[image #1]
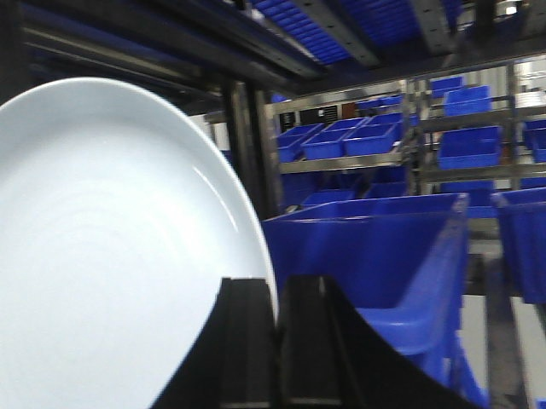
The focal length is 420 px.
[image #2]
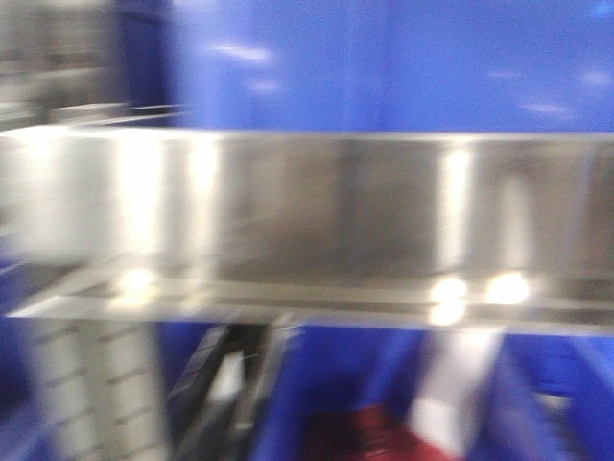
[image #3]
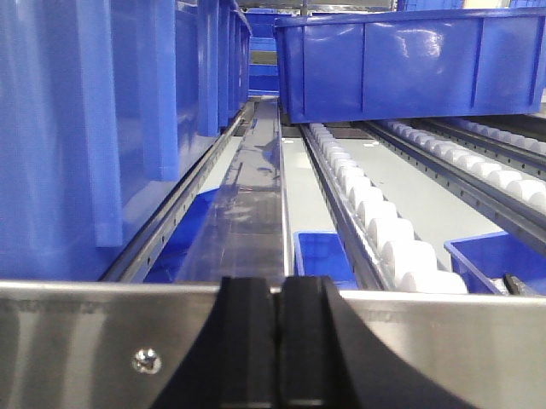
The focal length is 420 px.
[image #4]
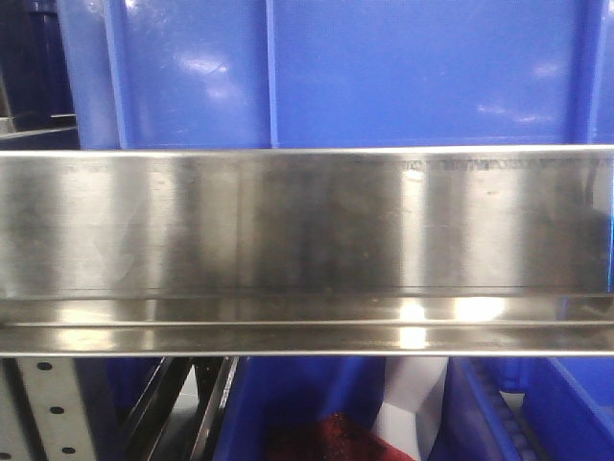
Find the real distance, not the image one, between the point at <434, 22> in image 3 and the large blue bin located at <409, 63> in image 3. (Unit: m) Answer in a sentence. Measured point to point, the point at <434, 22> in image 3 and the large blue bin located at <409, 63> in image 3 are 0.072 m apart.
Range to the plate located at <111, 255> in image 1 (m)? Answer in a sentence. Looking through the camera, the plate located at <111, 255> in image 1 is about 0.194 m away.
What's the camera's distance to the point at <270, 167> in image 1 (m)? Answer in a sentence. Looking through the camera, the point at <270, 167> in image 1 is about 1.031 m away.
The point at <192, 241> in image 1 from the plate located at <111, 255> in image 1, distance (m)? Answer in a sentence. In the real scene, the point at <192, 241> in image 1 and the plate located at <111, 255> in image 1 are separated by 0.040 m, point to point.
